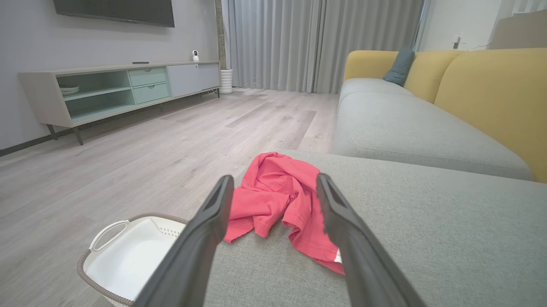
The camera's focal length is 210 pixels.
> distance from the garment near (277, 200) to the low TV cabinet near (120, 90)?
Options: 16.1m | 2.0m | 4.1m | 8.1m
2.0m
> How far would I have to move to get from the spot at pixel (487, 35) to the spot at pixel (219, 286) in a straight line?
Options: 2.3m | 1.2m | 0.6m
2.3m
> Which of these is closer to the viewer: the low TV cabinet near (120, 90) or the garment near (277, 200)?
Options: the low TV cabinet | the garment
the garment
